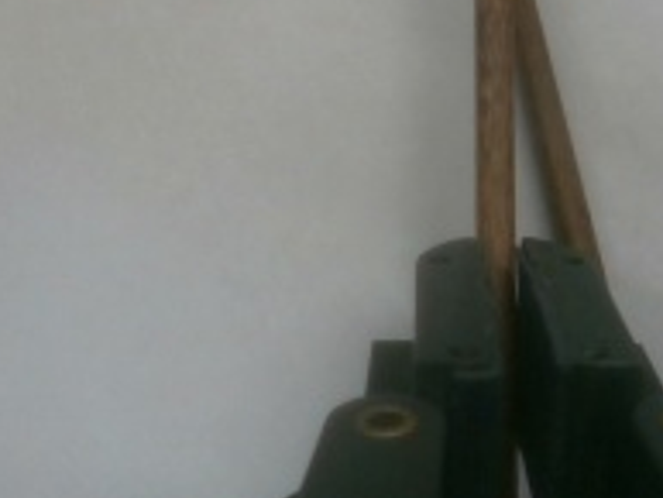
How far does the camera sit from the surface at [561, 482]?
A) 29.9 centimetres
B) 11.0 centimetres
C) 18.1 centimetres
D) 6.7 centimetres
D
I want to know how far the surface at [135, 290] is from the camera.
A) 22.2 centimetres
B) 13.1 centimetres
B
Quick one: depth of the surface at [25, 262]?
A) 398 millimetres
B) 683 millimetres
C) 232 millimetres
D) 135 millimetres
D
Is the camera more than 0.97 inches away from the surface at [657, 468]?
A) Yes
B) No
A
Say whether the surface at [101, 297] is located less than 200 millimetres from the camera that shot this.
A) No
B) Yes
B
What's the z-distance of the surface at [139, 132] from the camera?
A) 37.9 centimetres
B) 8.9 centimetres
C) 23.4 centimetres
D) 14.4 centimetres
D
